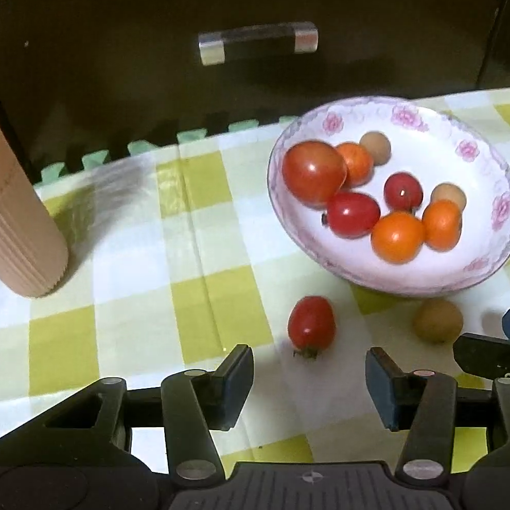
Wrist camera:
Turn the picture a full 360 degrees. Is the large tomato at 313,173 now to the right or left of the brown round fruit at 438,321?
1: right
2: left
2: left
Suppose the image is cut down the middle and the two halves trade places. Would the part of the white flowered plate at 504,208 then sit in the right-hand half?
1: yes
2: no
2: no
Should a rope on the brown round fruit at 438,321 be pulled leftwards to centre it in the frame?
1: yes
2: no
1: yes
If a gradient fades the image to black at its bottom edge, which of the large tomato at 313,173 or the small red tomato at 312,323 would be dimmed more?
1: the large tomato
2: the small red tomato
2: the small red tomato
